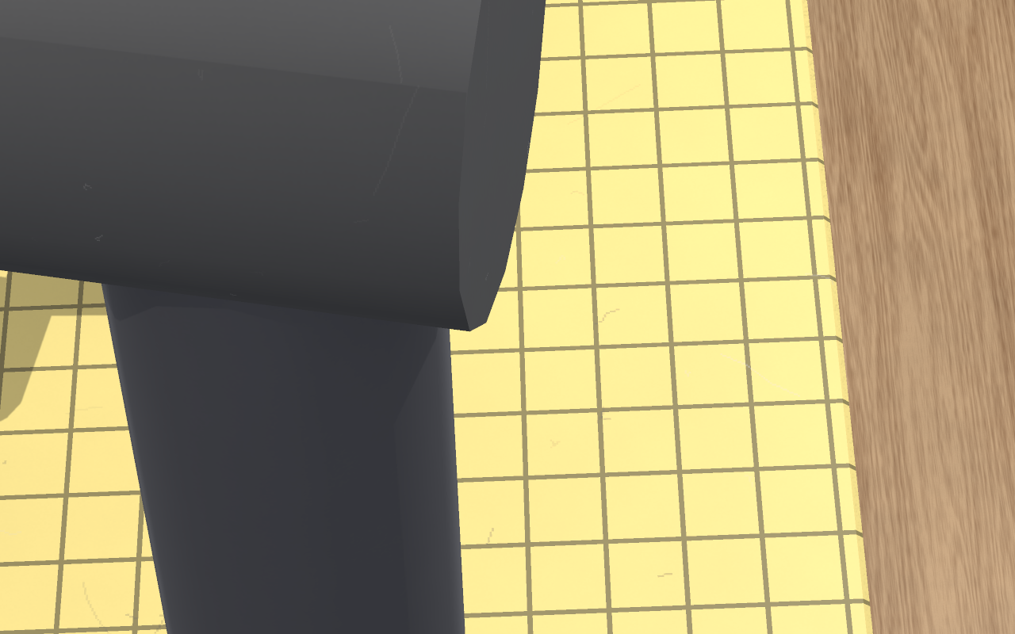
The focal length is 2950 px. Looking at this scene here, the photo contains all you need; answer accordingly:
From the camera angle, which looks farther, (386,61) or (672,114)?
(672,114)

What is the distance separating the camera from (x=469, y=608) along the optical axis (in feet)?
2.775

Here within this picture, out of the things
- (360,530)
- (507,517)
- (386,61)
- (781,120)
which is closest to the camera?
(386,61)

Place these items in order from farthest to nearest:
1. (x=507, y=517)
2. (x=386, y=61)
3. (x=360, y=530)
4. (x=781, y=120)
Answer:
(x=781, y=120) > (x=507, y=517) > (x=360, y=530) > (x=386, y=61)

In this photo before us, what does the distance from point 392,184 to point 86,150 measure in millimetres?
49

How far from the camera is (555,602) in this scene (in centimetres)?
84.6

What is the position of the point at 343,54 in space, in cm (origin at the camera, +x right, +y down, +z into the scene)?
(-2.5, -4.1, 45.7)

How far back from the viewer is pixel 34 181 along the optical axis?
473 millimetres

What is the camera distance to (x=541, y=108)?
948 mm

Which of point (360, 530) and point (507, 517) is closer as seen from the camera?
point (360, 530)

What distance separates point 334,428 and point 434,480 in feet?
0.141

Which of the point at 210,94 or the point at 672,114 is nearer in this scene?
the point at 210,94

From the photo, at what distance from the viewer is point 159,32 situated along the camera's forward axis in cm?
46.1

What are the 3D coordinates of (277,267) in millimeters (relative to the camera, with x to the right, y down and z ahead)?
(-37, -8, 476)

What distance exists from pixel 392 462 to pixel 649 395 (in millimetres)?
343

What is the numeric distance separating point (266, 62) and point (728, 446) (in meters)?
0.434

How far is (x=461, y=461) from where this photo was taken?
2.867 ft

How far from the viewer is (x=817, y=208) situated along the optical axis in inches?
36.27

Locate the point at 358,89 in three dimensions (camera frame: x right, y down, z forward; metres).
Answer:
(-0.023, -0.035, 0.457)

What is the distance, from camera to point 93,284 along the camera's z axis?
3.002ft

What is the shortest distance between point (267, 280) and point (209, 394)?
47mm

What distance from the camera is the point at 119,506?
0.869 meters

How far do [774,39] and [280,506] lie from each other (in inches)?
17.79
